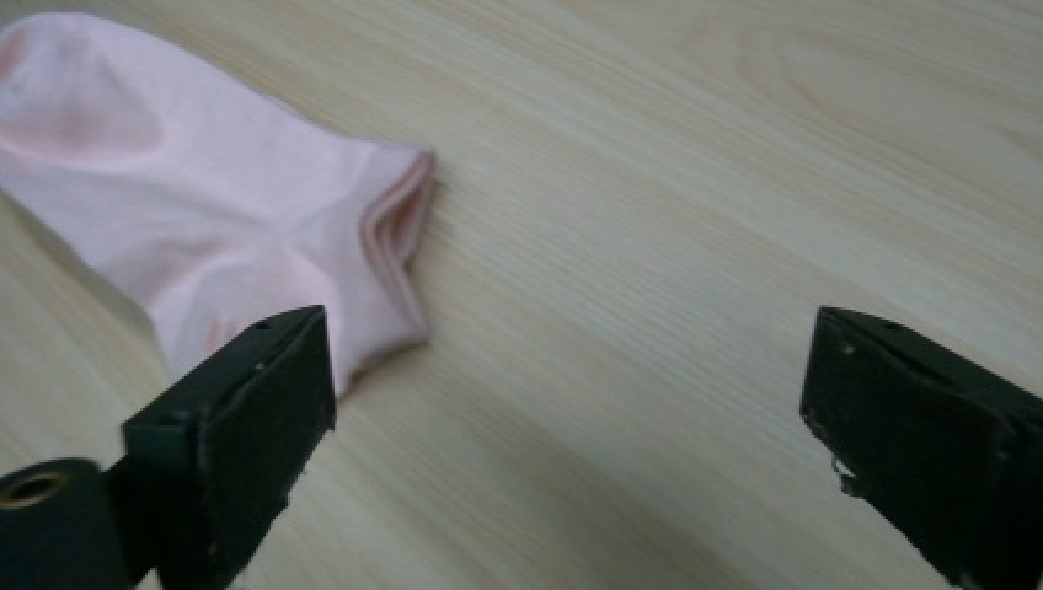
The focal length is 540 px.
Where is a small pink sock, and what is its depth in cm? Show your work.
Location: (239, 215)
Edges: (154, 326), (251, 92)
Apparent size = sqrt((251 - 154)^2 + (326 - 92)^2) = 253 px
Actual size ≈ 8.7 cm
Distance from the camera = focal length * actual size / apparent size = 540 * 8.7 / 253 = 18.6 cm
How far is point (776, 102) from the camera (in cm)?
17.2
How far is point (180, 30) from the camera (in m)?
0.221
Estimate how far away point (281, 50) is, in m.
0.209
